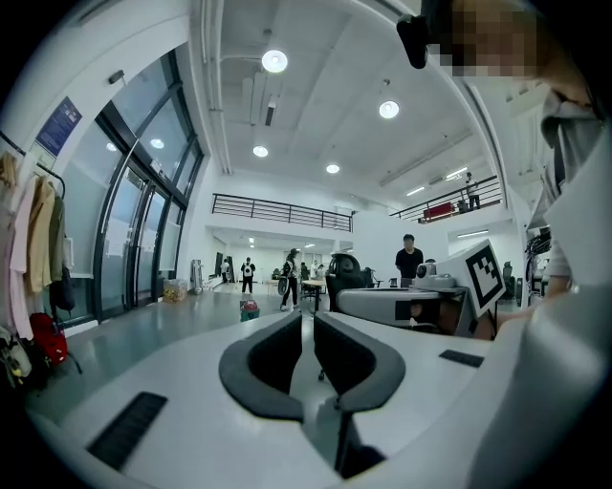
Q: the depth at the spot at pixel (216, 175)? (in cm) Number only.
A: 501.0
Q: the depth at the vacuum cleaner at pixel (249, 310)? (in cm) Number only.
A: 217.4
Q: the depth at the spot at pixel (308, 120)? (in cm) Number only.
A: 428.0
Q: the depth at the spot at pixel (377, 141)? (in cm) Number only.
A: 488.3
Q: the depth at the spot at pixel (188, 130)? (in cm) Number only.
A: 267.1
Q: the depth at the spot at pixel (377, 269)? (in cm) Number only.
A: 498.6
